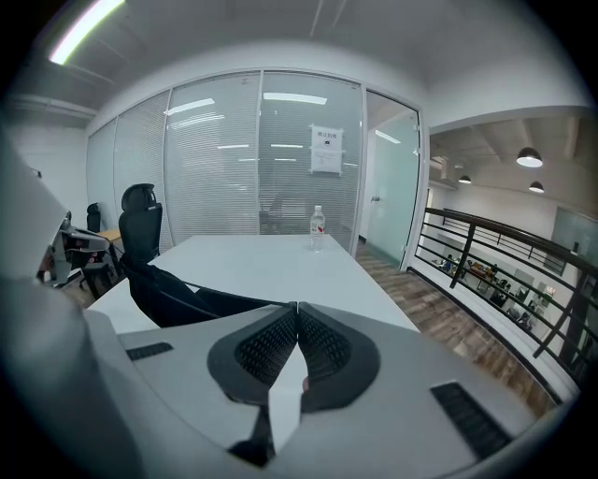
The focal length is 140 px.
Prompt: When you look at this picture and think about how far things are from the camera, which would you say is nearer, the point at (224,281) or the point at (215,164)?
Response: point at (224,281)

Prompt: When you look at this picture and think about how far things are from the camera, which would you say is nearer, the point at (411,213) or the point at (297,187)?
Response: point at (297,187)

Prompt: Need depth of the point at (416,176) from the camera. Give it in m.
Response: 1.42

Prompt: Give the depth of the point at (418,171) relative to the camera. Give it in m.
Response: 1.38

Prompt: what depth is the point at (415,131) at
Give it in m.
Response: 1.25

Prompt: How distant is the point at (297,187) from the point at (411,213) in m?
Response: 1.52

